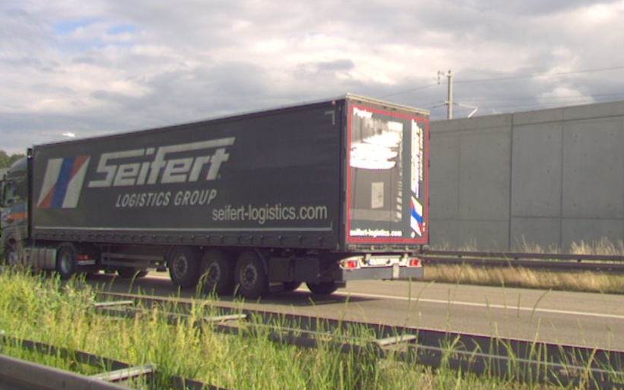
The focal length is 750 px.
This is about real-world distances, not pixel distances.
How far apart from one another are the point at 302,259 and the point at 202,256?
367cm

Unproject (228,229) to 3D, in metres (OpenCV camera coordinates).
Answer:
(-1.82, 0.74, 16.87)

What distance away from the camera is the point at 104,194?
68.2ft

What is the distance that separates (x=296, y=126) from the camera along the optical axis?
1531 centimetres

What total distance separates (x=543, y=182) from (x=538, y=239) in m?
2.06

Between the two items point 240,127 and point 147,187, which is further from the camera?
point 147,187

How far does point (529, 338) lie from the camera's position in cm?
1025

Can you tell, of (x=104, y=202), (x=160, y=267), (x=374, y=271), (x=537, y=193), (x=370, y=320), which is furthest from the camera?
(x=537, y=193)

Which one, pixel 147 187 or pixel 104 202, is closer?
pixel 147 187

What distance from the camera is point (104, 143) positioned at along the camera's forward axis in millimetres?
20864

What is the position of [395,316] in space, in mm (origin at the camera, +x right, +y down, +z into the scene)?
(1491, 2104, 13304)

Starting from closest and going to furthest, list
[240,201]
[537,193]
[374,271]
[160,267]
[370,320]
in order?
[370,320]
[374,271]
[240,201]
[160,267]
[537,193]

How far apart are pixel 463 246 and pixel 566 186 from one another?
1454 cm

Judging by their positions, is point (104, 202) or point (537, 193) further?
point (537, 193)

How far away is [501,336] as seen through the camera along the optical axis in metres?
10.4

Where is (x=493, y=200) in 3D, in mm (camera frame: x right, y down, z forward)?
(3405, 107, 13865)

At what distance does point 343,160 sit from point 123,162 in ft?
26.3

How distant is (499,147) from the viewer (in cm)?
1413

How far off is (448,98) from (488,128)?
1335 mm

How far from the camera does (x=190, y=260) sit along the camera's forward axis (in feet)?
65.0

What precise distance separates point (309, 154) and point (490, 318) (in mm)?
4752

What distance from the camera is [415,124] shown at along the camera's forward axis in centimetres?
1301

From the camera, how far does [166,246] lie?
18628mm
